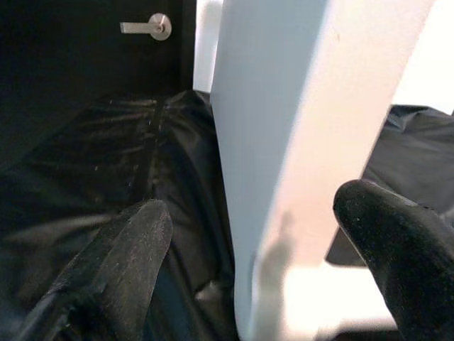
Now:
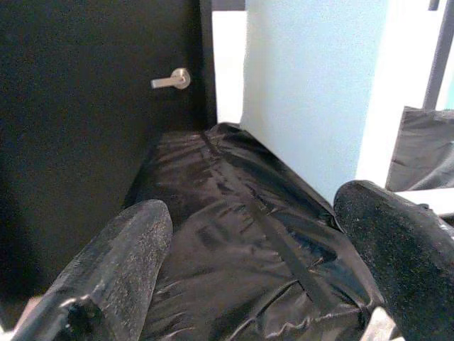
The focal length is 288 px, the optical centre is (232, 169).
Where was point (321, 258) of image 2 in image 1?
out of view
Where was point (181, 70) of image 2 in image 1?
[162, 17]
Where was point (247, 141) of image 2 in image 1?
[207, 119]
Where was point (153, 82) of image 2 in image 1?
[123, 24]
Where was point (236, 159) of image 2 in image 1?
[170, 143]
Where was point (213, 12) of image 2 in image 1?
out of view
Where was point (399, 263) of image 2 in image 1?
on the gripper
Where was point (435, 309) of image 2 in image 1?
on the gripper
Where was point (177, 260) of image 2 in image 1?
out of view
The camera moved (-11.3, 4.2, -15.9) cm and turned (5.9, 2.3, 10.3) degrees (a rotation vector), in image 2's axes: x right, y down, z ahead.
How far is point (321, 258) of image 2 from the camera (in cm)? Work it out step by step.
In image 1: out of view, so can't triangulate
Estimated depth ~ 28.2 cm
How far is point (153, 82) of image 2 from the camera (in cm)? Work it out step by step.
In image 1: (123, 24)
Lens distortion: small
Corrected for the turn = (123, 24) rotated by (-5.9, -2.3, -10.3) degrees = (93, 79)
Disparity in x = 93 - 153 = -60 px
Pixels from centre = 93 - 232 = -139 px
Depth = (focal length * move right - pixels from centre * move ahead) / disparity = (288 * (-11.3) - (-139) * (-15.9)) / (-60) = (-3254.4 - 2210.1) / (-60) = -5464.5 / (-60) = 91.1 cm
